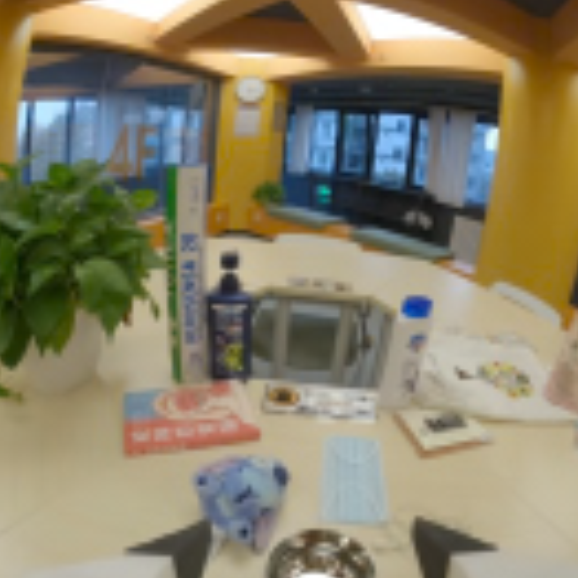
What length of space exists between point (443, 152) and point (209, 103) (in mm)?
3109

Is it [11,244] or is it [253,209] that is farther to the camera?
[253,209]

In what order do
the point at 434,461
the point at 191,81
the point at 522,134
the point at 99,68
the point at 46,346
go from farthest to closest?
the point at 191,81, the point at 99,68, the point at 522,134, the point at 434,461, the point at 46,346

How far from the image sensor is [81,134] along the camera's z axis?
353.1 cm

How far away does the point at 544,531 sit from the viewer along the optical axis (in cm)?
37.1

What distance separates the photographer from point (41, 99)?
3.059 metres

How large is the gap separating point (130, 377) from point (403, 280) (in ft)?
3.403

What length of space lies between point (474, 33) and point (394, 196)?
340.5cm

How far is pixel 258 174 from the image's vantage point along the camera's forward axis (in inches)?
191.45

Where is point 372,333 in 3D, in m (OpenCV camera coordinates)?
(0.375, 0.194, 1.694)

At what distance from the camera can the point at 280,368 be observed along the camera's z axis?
1.386 meters

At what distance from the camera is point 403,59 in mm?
2952

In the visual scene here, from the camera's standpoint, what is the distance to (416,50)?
2.830 m

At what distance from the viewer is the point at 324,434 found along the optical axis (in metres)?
0.581

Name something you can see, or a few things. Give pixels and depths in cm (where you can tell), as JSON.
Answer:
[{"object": "blue cap", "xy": [416, 306], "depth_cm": 59.6}, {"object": "crumpled blue-and-white packet", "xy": [240, 496], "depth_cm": 37.9}, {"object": "white pot", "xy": [68, 359]}, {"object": "flat red-and-white printed booklet", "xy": [187, 416], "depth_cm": 57.5}, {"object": "tall upright blue-and-white carton", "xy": [191, 306], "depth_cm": 63.6}, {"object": "light blue rectangular face mask", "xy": [355, 483], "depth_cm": 48.2}]

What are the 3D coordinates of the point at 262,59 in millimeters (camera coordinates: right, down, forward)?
(-352, -2884, 4173)

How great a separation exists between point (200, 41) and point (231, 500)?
3.977m

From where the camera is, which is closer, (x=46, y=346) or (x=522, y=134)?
(x=46, y=346)
